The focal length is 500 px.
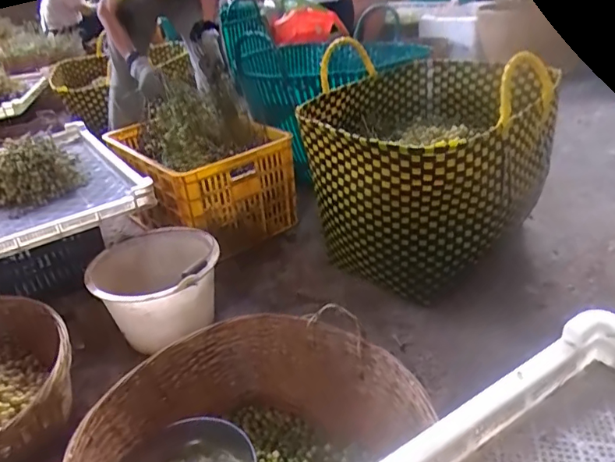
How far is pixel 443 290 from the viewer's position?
4.092 feet

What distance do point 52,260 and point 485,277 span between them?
46.24 inches

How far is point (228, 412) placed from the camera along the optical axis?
3.191 feet

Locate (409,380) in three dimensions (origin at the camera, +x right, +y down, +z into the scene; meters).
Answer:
(0.161, 0.236, 0.802)

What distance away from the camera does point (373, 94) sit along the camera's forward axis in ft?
4.87

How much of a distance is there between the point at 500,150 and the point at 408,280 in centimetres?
35.9

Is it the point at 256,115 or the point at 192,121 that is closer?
the point at 192,121

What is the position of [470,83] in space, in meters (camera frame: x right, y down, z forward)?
(0.487, -0.444, 1.533)

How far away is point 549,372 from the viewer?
0.59 metres

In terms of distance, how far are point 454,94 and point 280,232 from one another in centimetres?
67.9

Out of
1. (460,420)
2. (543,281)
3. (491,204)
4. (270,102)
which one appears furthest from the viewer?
(270,102)

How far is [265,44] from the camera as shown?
175.5 centimetres

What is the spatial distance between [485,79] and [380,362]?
1.02m

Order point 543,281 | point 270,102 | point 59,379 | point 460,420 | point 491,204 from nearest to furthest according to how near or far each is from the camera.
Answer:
point 460,420 → point 59,379 → point 491,204 → point 543,281 → point 270,102

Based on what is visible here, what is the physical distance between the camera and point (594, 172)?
1.74m

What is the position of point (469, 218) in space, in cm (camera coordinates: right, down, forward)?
(35.2, -2.8, 111.5)

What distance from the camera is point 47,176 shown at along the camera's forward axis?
52.88 inches

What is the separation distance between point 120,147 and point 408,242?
983mm

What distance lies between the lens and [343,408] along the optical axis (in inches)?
36.14

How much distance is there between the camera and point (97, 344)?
60.99 inches

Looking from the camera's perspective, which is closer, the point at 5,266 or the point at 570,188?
the point at 5,266

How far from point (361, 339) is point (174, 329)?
1.602ft

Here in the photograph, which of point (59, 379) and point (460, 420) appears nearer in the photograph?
point (460, 420)
